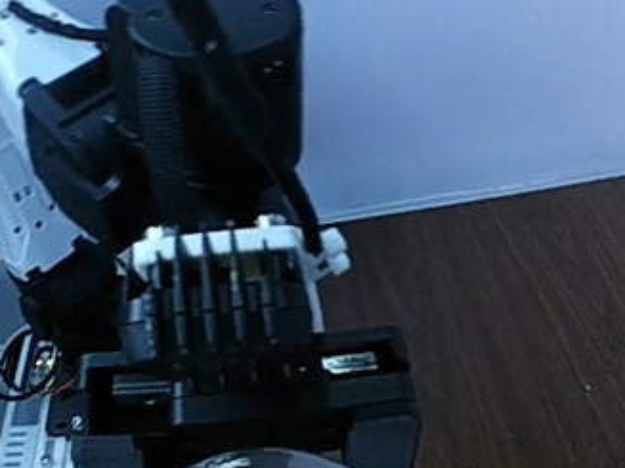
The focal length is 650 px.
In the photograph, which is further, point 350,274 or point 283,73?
point 350,274

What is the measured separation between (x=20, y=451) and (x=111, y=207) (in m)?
0.392

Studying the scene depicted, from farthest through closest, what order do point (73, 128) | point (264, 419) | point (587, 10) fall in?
point (587, 10)
point (73, 128)
point (264, 419)

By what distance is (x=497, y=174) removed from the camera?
31.16 inches

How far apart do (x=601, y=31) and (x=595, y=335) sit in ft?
1.147

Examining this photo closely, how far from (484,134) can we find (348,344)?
61.1cm

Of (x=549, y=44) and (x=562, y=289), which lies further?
(x=549, y=44)

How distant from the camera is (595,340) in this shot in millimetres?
580

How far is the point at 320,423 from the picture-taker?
0.176m

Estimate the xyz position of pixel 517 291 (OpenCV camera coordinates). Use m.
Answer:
(0.207, 0.060, 0.636)

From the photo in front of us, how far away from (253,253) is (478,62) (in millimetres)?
621

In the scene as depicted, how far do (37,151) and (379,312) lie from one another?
424 mm

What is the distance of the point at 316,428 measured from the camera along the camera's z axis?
178 mm

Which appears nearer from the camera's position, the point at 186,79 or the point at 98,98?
the point at 186,79

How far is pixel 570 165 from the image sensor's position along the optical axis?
0.796 meters

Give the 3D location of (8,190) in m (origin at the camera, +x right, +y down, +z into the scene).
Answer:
(-0.228, -0.031, 0.451)

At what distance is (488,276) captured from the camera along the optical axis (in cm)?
65.8

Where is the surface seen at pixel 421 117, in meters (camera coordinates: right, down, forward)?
(0.124, -0.130, 0.719)

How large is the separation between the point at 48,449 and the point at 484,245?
487mm

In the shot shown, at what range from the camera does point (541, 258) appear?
667 mm

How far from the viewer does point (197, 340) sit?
0.112 metres

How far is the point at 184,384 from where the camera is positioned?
0.176 metres

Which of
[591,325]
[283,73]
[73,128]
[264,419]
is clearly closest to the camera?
[264,419]
